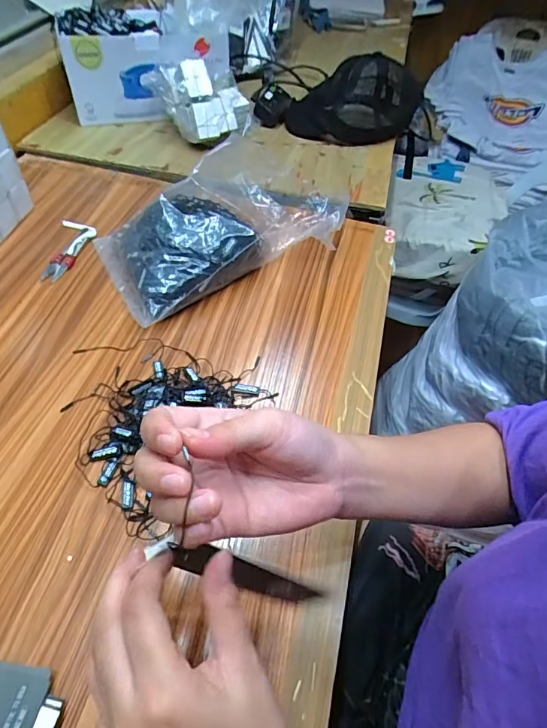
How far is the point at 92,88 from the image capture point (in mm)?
744

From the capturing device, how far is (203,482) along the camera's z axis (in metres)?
0.24

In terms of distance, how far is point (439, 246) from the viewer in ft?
3.35

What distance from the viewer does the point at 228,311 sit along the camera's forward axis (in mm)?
543

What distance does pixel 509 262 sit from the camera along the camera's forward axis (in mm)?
766

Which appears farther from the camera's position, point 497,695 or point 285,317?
point 285,317

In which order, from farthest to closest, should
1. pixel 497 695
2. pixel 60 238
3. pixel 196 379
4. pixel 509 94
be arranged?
pixel 509 94 → pixel 60 238 → pixel 196 379 → pixel 497 695

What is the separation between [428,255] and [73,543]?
947 millimetres

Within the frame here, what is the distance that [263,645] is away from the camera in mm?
325

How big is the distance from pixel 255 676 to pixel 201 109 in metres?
0.77

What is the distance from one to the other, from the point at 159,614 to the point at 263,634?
16.0cm

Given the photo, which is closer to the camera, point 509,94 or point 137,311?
point 137,311

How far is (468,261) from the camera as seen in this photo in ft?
3.33

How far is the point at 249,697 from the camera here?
19.8 centimetres

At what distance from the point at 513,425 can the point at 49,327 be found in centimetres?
48.1

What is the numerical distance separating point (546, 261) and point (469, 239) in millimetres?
279

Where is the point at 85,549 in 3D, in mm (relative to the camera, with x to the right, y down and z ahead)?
(-153, 151, 360)

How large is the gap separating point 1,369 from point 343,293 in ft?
1.32

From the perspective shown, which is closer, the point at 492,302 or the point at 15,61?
the point at 492,302

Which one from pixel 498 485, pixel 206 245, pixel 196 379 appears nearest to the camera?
pixel 498 485

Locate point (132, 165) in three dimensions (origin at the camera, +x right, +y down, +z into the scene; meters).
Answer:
(-0.227, -0.320, 0.711)

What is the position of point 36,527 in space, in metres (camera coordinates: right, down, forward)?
(-0.196, 0.135, 0.365)

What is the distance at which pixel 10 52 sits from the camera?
32.20 inches
